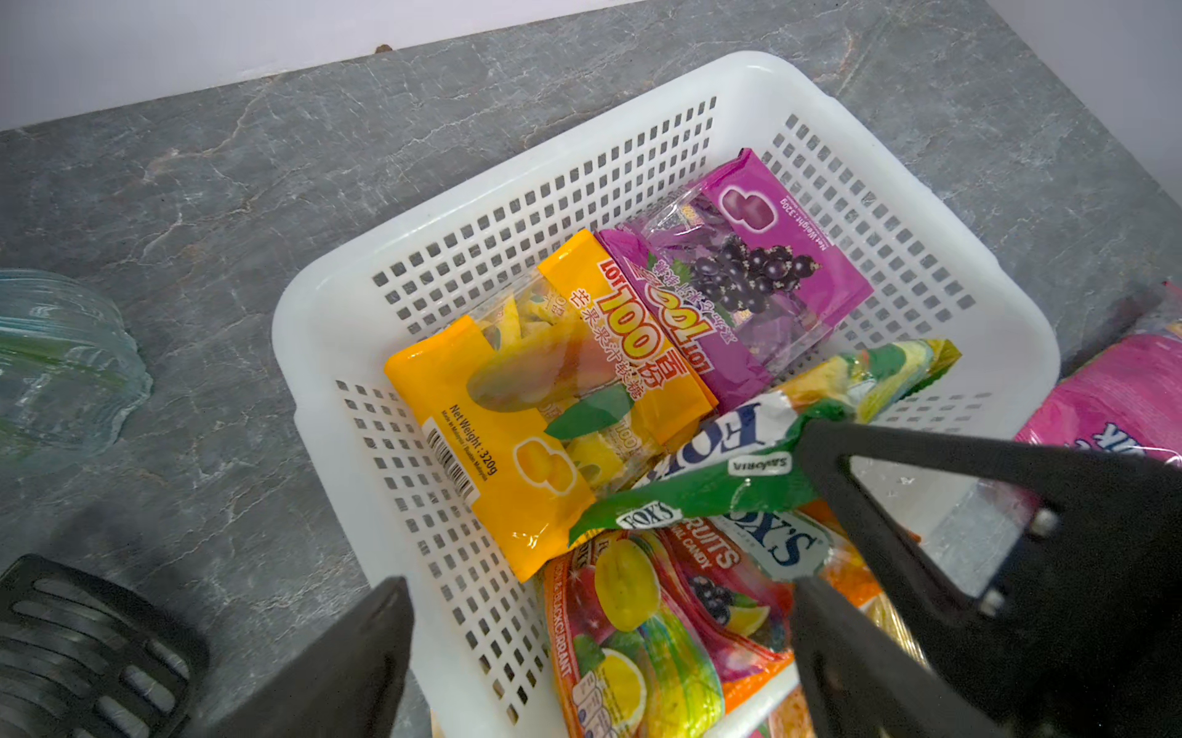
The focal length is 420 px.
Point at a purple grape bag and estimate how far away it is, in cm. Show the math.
Position in the image: (728, 259)
Opposite edges: (685, 192), (800, 356)
Size in pixels = √((800 - 685)² + (356 - 192)²) = 200 px
True size ≈ 12.8 cm
Depth = focal length · true size / size in pixels = 420 · 12.8 / 200 = 26.9 cm
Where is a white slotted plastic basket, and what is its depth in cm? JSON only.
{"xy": [379, 293], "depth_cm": 22.6}
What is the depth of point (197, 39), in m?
0.336
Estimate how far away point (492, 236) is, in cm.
24.9
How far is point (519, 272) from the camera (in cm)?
28.2
